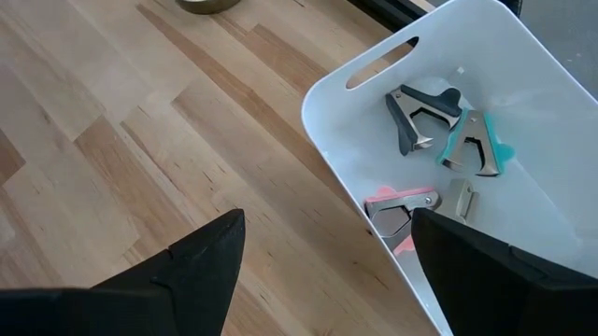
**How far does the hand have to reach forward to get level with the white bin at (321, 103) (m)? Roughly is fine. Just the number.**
0.10

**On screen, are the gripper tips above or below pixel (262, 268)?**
above

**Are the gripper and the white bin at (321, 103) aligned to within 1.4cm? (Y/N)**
N

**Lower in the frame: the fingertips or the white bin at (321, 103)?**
the fingertips

